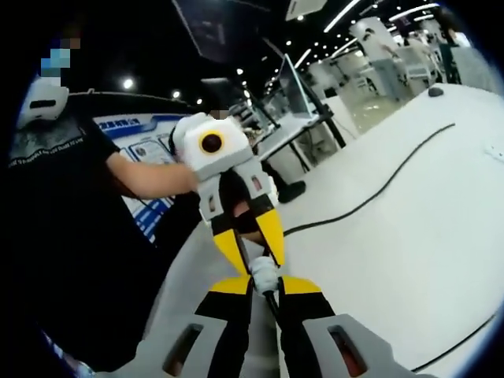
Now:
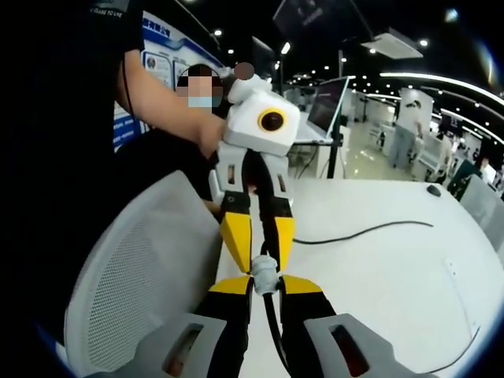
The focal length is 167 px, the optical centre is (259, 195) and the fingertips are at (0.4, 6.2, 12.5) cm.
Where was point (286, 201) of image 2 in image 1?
[265, 197]
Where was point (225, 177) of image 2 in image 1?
[207, 209]
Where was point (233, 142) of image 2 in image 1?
[205, 177]
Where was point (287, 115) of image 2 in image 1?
[218, 130]
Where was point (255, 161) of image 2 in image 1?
[231, 179]
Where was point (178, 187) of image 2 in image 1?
[207, 234]
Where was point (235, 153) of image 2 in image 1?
[211, 183]
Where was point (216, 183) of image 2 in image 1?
[203, 218]
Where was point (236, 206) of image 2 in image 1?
[221, 227]
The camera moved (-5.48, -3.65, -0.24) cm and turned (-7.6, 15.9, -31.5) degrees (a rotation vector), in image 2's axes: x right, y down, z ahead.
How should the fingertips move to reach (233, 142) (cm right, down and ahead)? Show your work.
In image 1: (205, 177)
Lens distortion: small
Without the rotation = (205, 177) rotated by (7.6, -15.9, 31.5) degrees = (175, 107)
Shift in x = 175 - 233 = -58 px
Pixels from centre = 175 - 259 = -84 px
Depth = (focal length · move right - pixels from centre · move ahead) / shift = (167 · (-5.48) - (-84) · (-0.24)) / (-58) = (-915.16 - 20.16) / (-58) = -935.32 / (-58) = 16.1 cm
Right of the camera ≈ -2.6 cm
Down from the camera ≈ -5.3 cm
Offset = (right, down, depth) - fingertips = (-2.6, -5.3, 16.1) - (0.4, 6.2, 12.5) = (-3.0, -11.5, 3.6) cm
Would closing now pinch that exact spot? no
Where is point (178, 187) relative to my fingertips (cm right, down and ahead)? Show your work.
In image 1: (207, 234)
Lens distortion: too large to triangulate
Depth ≈ 31.8 cm
Right of the camera ≈ -16.8 cm
Down from the camera ≈ -1.7 cm
Offset = (right, down, depth) - fingertips = (-16.8, -1.7, 31.8) - (0.4, 6.2, 12.5) = (-17.2, -7.9, 19.3) cm
Would closing now pinch that exact spot? no
